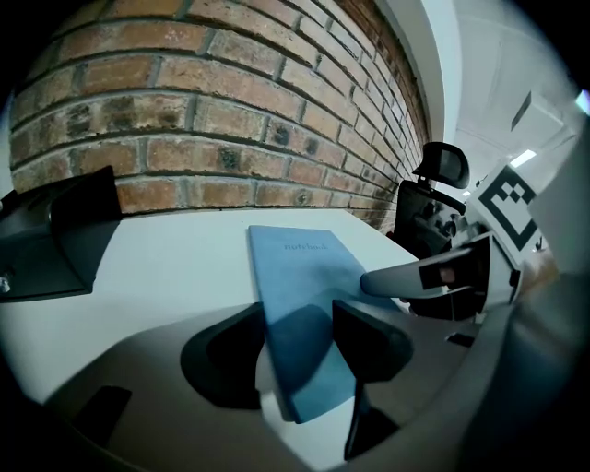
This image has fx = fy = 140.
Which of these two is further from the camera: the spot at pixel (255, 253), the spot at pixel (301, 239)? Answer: The spot at pixel (301, 239).
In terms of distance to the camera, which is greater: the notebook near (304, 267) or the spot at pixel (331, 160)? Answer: The spot at pixel (331, 160).
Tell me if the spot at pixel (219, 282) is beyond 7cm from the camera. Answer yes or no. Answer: Yes.
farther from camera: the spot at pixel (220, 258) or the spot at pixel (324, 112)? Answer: The spot at pixel (324, 112).
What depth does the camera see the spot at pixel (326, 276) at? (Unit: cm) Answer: 12.9cm.
